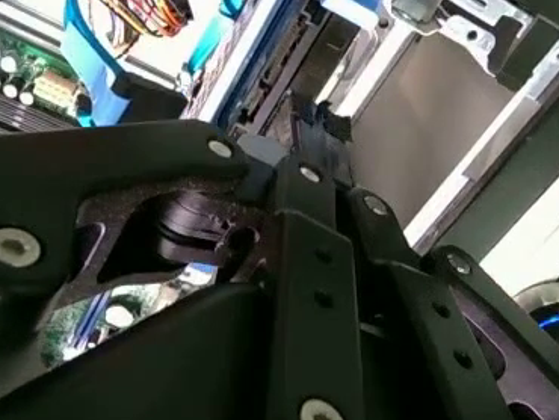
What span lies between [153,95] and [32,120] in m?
0.240

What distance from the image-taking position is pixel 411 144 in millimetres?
280

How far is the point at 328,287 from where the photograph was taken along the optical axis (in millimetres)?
87

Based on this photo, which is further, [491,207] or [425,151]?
[425,151]

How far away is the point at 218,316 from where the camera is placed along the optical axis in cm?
8.1

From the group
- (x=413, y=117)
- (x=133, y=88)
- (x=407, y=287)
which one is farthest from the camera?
(x=413, y=117)

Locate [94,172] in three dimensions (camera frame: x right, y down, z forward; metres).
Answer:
(-0.027, -0.006, 0.088)

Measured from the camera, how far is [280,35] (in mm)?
183

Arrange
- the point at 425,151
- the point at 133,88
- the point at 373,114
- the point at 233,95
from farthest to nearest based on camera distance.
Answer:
the point at 373,114 > the point at 425,151 > the point at 233,95 > the point at 133,88

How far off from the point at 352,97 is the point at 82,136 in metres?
0.275

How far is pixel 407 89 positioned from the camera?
311mm

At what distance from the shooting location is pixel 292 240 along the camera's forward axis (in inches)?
3.66

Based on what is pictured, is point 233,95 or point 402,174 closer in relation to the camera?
point 233,95

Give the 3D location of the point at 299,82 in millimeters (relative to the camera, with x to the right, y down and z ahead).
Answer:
(6, -41, 187)

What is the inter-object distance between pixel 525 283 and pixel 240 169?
39.2 cm

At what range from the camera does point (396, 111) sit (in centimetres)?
31.3

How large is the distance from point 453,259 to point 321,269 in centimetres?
4.3

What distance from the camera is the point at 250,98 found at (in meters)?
0.192

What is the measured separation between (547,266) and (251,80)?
33.6 centimetres

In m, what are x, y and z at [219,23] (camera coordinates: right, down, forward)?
(-0.025, -0.078, 0.244)

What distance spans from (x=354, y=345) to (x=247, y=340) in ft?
0.046

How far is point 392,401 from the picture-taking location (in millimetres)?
83
